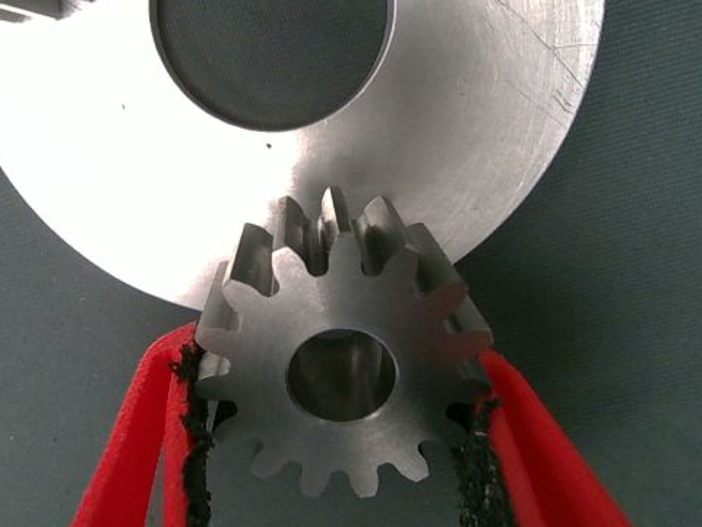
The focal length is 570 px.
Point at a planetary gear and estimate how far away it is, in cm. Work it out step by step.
Position in the image: (340, 356)
Opposite edges: (263, 476), (418, 226)
Size in the image = √((418 − 263)² + (476 − 226)²) = 294 px
Real size ≈ 4.5 cm
Depth = focal length × real size / size in the image = 570 × 4.5 / 294 = 8.7 cm
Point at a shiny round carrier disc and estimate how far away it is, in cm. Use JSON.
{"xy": [84, 148], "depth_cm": 12.1}
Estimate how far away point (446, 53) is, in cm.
11.4
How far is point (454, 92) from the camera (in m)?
0.116
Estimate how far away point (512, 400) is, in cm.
7.6
